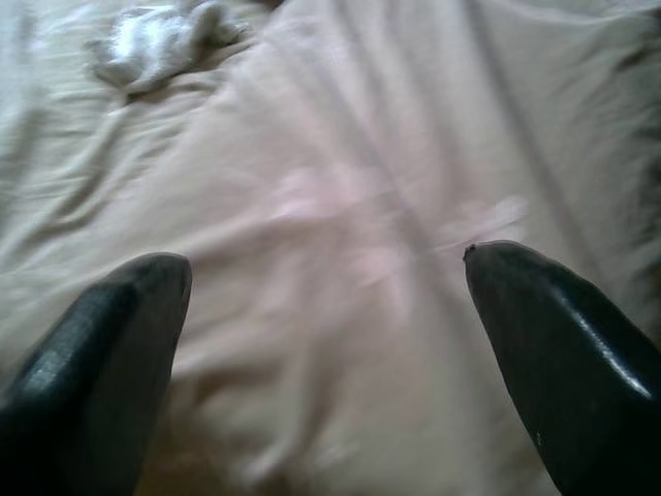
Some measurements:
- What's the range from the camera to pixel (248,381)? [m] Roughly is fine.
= 0.19
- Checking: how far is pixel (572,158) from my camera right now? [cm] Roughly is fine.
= 23
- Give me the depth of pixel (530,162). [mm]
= 231
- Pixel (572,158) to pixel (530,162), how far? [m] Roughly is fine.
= 0.03
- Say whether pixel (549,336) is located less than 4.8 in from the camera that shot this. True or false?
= true
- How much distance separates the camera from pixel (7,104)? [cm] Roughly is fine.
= 46
